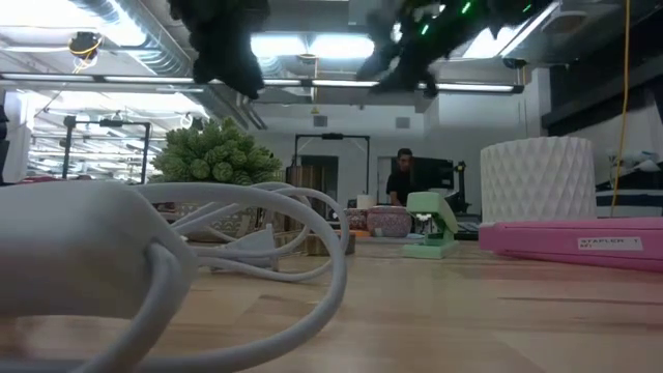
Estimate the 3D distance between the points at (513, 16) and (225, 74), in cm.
39.3
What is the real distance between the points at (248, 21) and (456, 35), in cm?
28.1
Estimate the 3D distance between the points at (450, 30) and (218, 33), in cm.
30.7
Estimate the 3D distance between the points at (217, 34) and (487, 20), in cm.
34.1
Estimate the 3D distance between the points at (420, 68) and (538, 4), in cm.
16.7
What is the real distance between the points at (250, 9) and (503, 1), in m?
0.329
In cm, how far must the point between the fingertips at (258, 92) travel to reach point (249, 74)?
2.8
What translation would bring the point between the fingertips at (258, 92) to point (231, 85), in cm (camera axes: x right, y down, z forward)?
-3.7, -1.2, 0.8
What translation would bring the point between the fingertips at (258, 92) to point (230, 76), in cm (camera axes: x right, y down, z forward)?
-3.7, -2.3, 0.6
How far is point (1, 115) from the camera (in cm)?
40.7
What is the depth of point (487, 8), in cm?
44.0
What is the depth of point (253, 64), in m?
0.409
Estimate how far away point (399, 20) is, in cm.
53.2
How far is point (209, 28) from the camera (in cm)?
39.4
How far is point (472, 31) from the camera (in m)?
0.462
